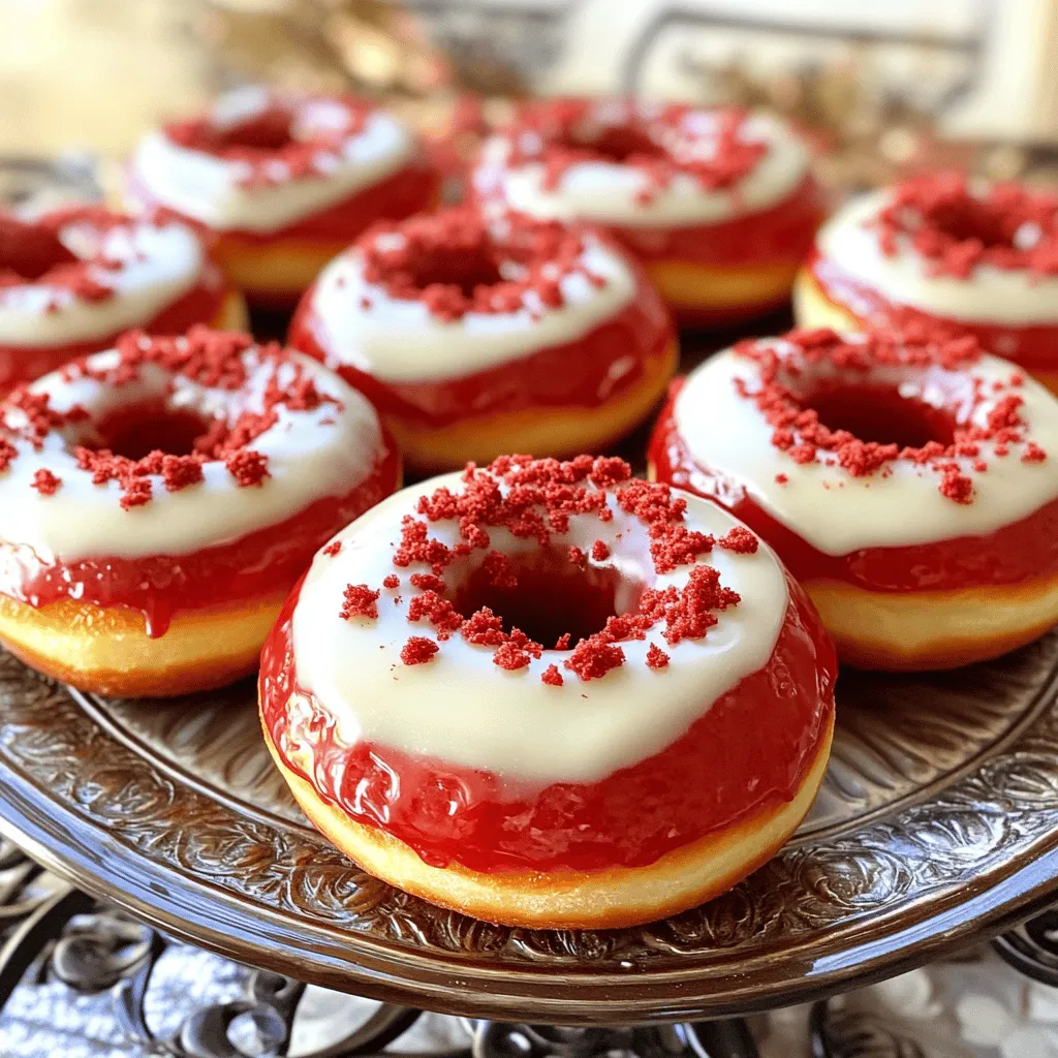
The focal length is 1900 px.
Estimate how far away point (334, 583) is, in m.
0.314
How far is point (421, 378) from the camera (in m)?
0.387
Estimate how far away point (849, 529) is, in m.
0.336
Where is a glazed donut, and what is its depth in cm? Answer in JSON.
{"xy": [552, 693], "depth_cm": 29.2}
